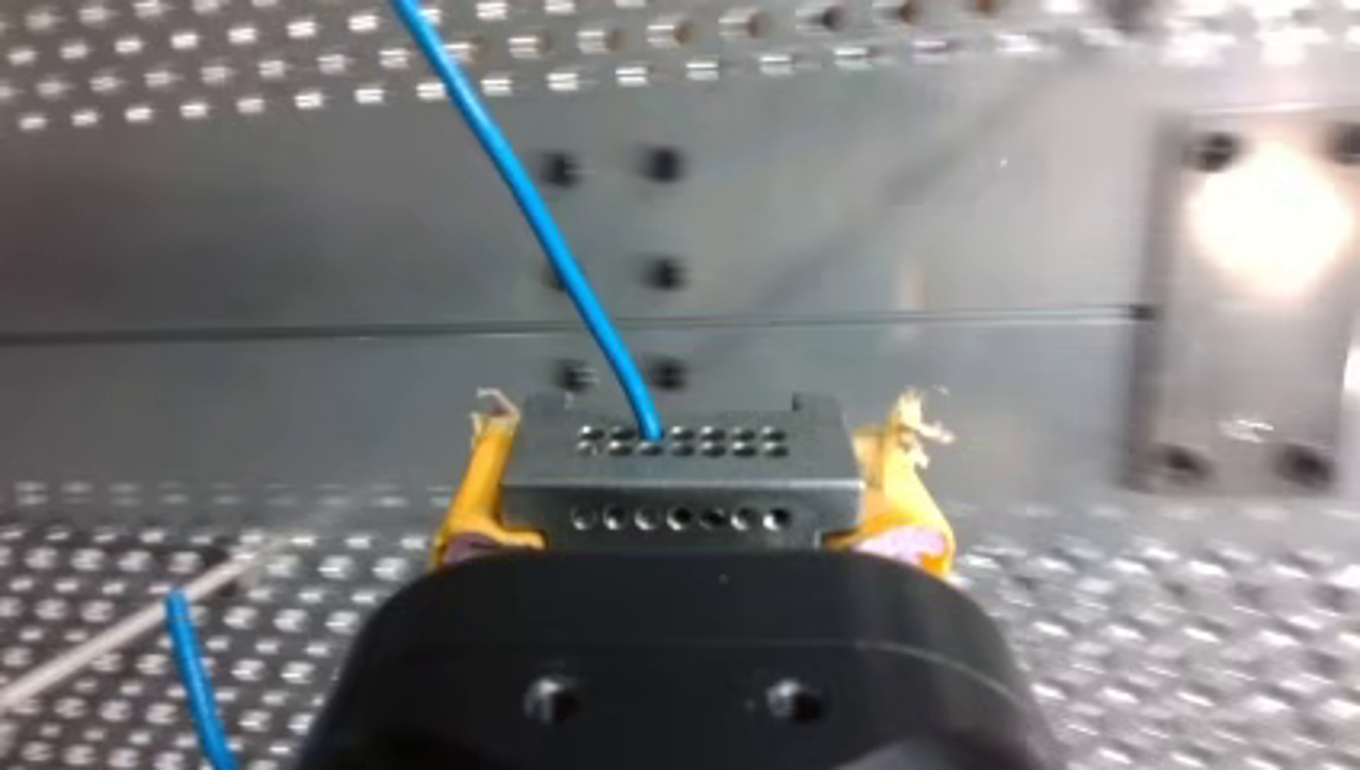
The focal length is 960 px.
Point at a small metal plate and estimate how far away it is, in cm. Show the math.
Location: (1258, 271)
Edges: (1232, 493), (1275, 114)
Apparent span = sqrt((1275 - 1232)**2 + (493 - 114)**2) = 381 px
Real span ~ 9.7 cm
Depth = focal length * real span / apparent span = 960 * 9.7 / 381 = 24.4 cm
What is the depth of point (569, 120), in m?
0.274
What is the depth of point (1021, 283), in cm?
25.9
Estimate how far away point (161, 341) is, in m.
0.320
